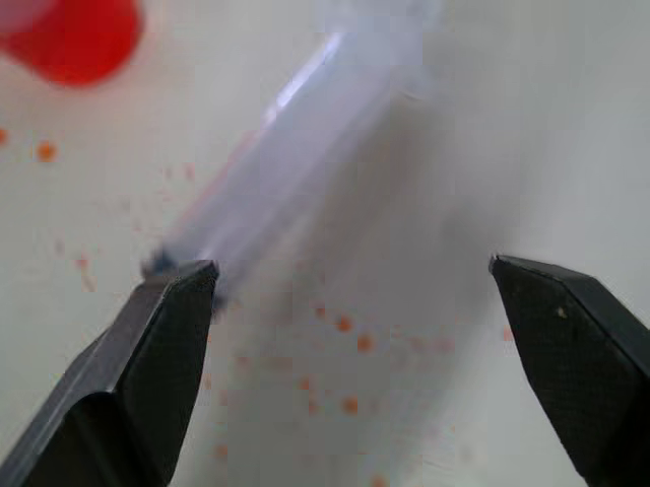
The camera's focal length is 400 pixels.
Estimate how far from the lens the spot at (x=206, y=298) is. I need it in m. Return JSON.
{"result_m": 0.092}

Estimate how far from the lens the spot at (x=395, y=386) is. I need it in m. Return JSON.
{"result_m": 0.158}

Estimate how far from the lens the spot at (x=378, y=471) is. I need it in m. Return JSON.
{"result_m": 0.155}

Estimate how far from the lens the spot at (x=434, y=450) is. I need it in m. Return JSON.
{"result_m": 0.152}

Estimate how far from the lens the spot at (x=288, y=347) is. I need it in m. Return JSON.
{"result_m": 0.165}

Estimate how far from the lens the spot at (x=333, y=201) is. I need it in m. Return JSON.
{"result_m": 0.167}

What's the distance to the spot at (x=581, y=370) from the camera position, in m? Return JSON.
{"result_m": 0.069}

